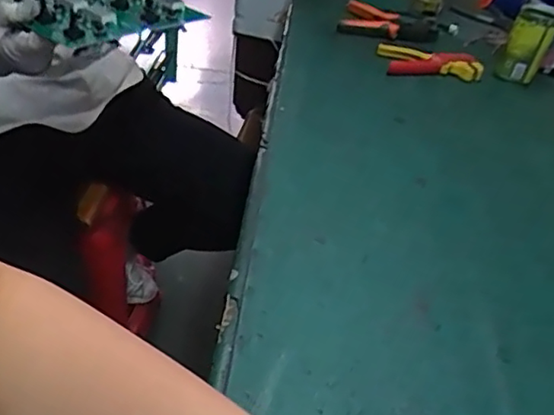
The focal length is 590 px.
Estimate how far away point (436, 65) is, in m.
0.99
